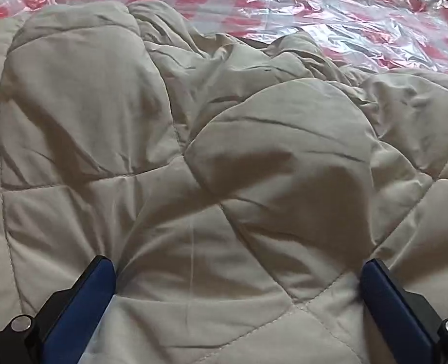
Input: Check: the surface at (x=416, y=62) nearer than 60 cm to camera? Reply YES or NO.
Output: YES
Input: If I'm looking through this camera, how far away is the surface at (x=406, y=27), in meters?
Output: About 0.496 m from the camera.
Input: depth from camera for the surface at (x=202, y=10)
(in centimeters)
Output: 47.2 cm from the camera.
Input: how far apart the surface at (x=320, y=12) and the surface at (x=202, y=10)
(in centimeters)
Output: About 23.3 cm.
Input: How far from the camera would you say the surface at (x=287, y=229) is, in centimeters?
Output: I'd say 10.5 cm.
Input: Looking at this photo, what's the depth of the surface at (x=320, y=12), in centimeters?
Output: 50.7 cm or so.
